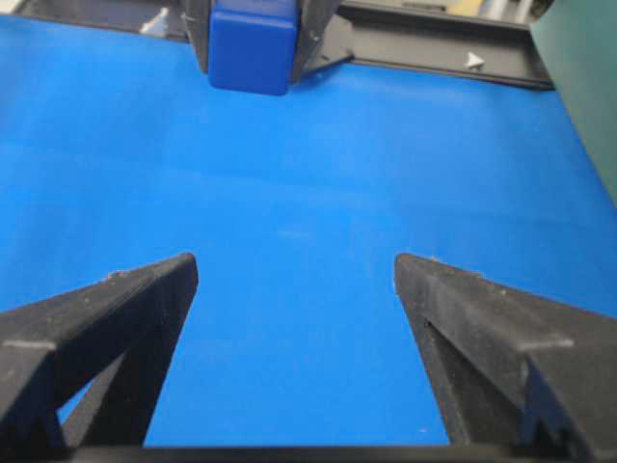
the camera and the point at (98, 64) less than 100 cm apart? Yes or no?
yes
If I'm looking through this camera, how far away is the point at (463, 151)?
66.3 cm
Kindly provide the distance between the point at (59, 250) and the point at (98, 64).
27.9 cm
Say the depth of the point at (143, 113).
62.3 cm
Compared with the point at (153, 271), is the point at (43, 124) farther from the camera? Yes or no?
yes
